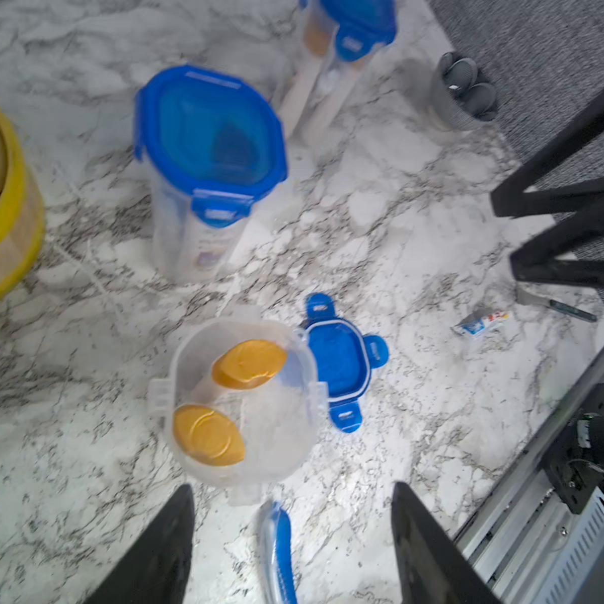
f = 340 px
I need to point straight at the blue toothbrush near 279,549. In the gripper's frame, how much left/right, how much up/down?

0.2 in left, then 7.4 in down

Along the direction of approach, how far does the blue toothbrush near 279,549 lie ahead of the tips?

3.6 in

